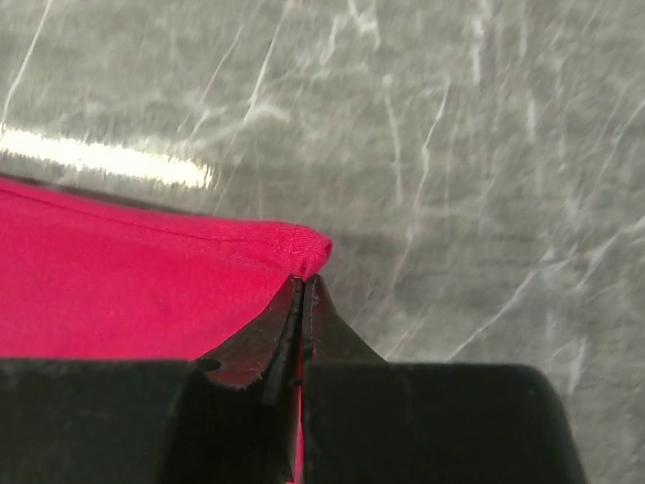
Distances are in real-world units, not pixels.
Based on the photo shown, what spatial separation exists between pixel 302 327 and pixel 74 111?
0.198m

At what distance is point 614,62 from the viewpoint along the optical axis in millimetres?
224

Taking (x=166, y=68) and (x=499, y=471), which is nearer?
(x=499, y=471)

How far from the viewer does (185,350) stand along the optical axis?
9.40 inches

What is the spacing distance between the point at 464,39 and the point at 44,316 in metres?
0.272

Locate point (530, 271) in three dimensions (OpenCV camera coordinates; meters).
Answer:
(0.111, 0.016, 0.233)

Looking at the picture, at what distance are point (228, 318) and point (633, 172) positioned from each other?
229 mm

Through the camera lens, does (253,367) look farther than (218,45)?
No

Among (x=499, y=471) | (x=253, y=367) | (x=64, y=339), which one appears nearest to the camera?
(x=499, y=471)

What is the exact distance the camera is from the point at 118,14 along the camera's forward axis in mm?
222

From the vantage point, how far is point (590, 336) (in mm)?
235

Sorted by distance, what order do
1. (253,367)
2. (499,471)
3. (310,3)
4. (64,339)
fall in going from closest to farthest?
1. (499,471)
2. (253,367)
3. (310,3)
4. (64,339)

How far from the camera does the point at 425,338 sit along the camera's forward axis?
0.235 meters

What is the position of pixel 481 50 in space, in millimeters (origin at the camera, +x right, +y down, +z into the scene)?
(83, -100, 223)

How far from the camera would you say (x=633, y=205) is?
0.754ft

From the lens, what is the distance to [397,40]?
8.77 inches

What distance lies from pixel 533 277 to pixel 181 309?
0.623 feet

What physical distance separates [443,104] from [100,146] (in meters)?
0.182

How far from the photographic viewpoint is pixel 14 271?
23.8 cm

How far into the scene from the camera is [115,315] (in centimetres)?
23.8

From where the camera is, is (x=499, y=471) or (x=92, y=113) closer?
(x=499, y=471)

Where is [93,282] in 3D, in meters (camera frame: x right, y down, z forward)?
(-0.125, 0.022, 0.236)

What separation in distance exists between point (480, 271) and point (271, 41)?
16.4 cm
